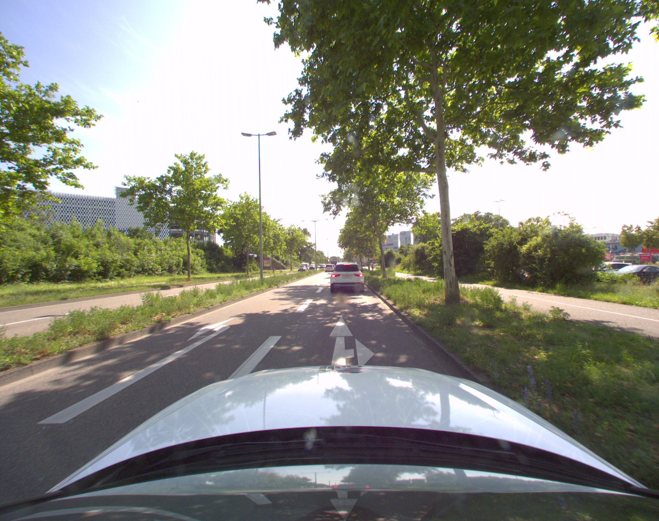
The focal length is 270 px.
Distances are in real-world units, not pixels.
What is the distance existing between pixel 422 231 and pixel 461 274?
5301 mm

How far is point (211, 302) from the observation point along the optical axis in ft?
31.9

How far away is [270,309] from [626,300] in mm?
12134

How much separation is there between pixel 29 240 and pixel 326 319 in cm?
3348

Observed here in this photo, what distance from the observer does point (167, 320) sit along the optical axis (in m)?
6.86

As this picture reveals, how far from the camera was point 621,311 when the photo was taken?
7381 mm

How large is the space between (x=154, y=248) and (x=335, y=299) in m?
41.0

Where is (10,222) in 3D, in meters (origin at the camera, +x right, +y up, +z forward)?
(-15.13, 1.75, 13.07)

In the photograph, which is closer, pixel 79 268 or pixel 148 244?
pixel 79 268

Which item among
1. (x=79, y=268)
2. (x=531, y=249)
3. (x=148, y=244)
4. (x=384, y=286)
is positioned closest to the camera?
(x=384, y=286)

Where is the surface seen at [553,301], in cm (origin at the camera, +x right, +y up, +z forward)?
(821, -147, 950)

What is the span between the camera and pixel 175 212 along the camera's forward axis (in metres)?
21.9

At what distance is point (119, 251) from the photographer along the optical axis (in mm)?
33613

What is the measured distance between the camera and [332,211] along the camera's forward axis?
24.9 metres

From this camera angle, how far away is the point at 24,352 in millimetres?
4179

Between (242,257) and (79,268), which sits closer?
(79,268)

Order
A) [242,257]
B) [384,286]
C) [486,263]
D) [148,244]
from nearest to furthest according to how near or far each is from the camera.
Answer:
1. [384,286]
2. [486,263]
3. [148,244]
4. [242,257]

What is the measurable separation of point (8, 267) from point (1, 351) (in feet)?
80.3

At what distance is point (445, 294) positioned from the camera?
9356mm

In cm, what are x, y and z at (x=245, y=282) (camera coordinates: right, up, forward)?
(-518, -138, 1664)

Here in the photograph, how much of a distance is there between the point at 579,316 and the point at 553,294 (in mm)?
5623

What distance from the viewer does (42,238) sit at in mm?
27602

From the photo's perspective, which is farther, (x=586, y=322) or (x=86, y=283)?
(x=86, y=283)
